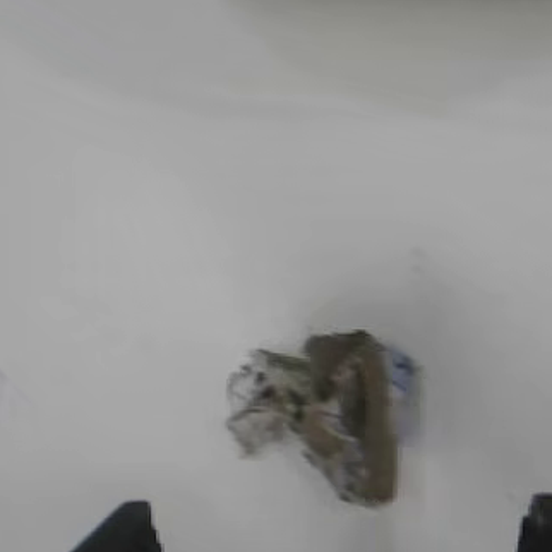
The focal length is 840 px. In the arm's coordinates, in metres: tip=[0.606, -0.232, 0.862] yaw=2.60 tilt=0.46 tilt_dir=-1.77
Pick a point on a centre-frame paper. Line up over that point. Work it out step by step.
Centre-frame paper: at (335, 410)
Spot straight below the gripper: (369, 470)
Offset right in the image: about -0.006 m
Offset up in the image: about 0.013 m
Image right, in the arm's axes = (cos(yaw), sin(yaw)) = (cos(2.60), sin(2.60)) = (-0.857, 0.516)
Image up, in the arm's axes = (-sin(yaw), cos(yaw)) = (-0.516, -0.857)
Move = offset right * image right + offset up * image up = -0.006 * (-0.857, 0.516) + 0.013 * (-0.516, -0.857) = (-0.002, -0.014) m
Goal = tip + move = (0.606, -0.232) + (-0.002, -0.014) = (0.604, -0.246) m
Length of the move = sqrt((-0.002)^2 + (-0.014)^2) = 0.014 m
Already lined up (within 0.02 m)? 0.014 < 0.02, so yes
